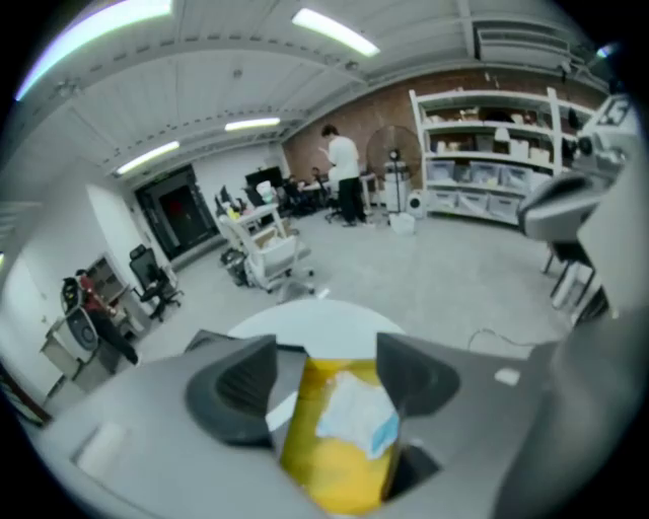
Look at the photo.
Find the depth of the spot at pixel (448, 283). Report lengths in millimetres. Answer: 1051 mm
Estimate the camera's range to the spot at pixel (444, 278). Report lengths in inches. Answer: 43.5 in
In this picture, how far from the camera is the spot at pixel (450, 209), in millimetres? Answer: 1808 mm
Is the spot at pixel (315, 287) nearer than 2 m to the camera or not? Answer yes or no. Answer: yes
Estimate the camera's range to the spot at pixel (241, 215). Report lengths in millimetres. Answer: 1868 mm
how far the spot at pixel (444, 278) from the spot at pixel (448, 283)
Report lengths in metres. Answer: 0.065 m
